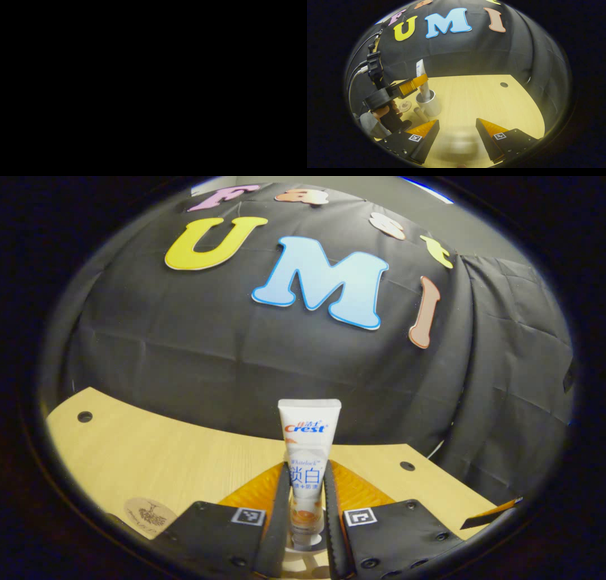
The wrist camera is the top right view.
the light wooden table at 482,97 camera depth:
35.9 centimetres.
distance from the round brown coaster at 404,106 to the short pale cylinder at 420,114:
21.7 centimetres.
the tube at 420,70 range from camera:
20.3 centimetres.
